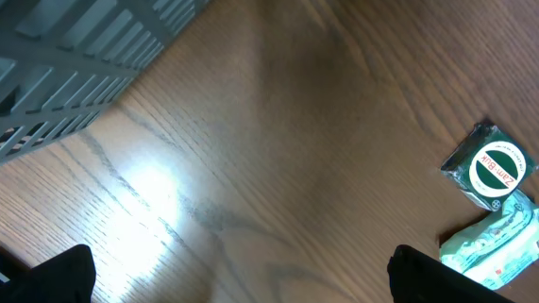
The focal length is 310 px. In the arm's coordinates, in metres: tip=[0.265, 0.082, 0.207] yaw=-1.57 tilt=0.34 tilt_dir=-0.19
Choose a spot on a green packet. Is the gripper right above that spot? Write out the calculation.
Green packet: at (489, 164)
Going straight down, the gripper lands at: (224, 163)
Offset right in the picture ≈ 0.259 m
Offset up in the picture ≈ 0.004 m
Picture right, in the arm's axes = (cos(yaw), sin(yaw)) = (cos(-1.57), sin(-1.57)) = (0.001, -1.000)
Picture up, in the arm's axes = (-sin(yaw), cos(yaw)) = (1.000, 0.001)
Move = offset right × picture right + offset up × picture up = 0.259 × (0.001, -1.000) + 0.004 × (1.000, 0.001) = (0.004, -0.259) m
Target = tip + move = (0.265, 0.082) + (0.004, -0.259) = (0.269, -0.177) m
Distance to move = √(0.004² + (-0.259)²) = 0.259 m
Lined up (within 0.02 m)? 0.259 ≥ 0.02, so no
